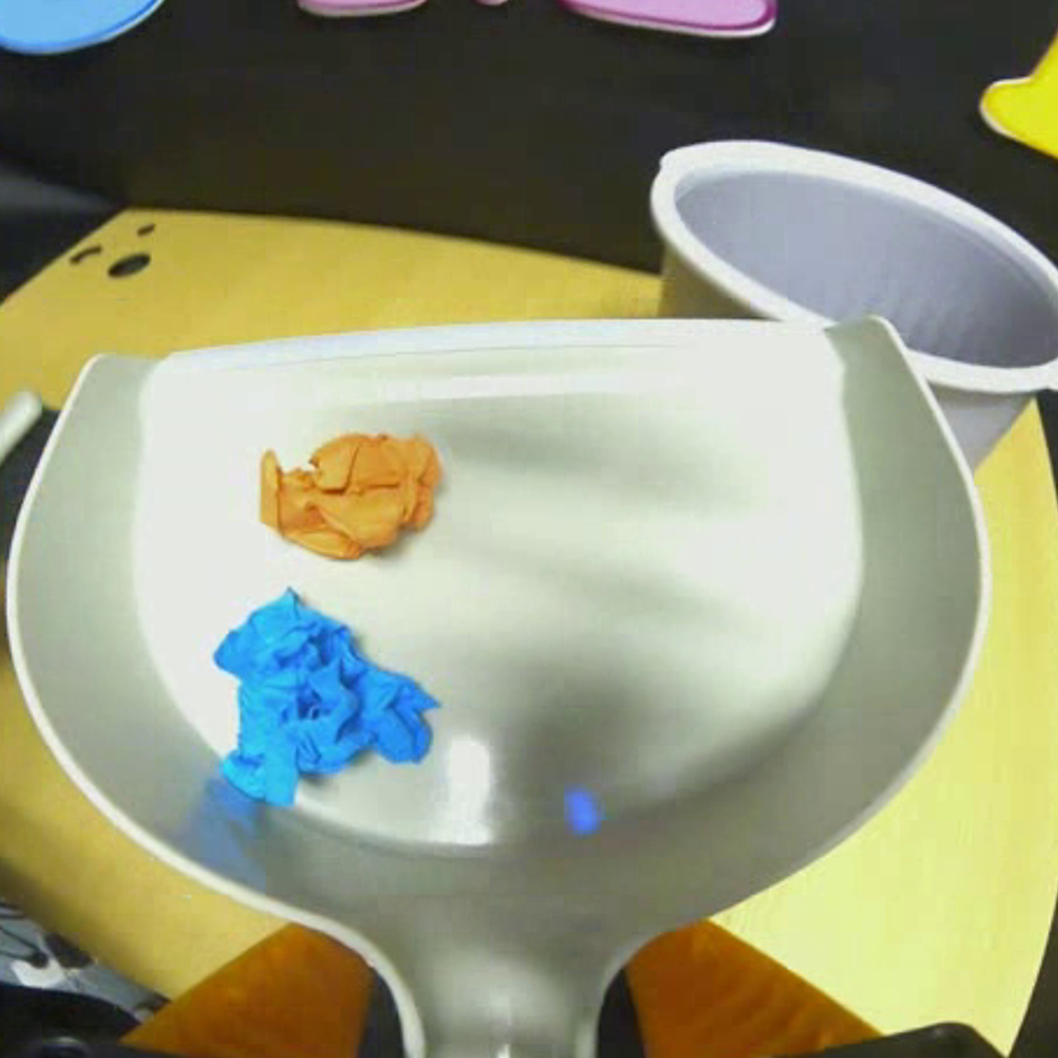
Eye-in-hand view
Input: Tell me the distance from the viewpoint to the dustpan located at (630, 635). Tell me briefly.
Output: Roughly 0.16 m.
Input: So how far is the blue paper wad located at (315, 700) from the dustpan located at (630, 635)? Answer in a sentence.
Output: I'd say 0.07 m.
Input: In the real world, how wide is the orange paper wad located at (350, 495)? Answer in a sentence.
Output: It measures about 0.04 m.
